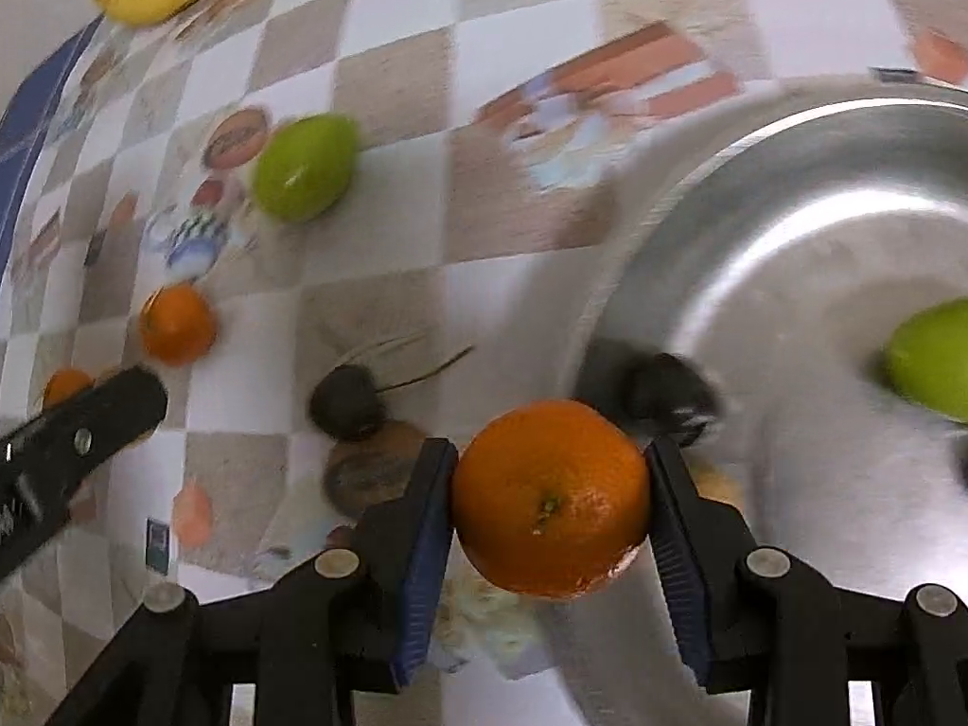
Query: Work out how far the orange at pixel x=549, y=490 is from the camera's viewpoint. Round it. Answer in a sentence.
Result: I'd say 10 cm.
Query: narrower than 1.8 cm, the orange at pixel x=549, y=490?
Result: No.
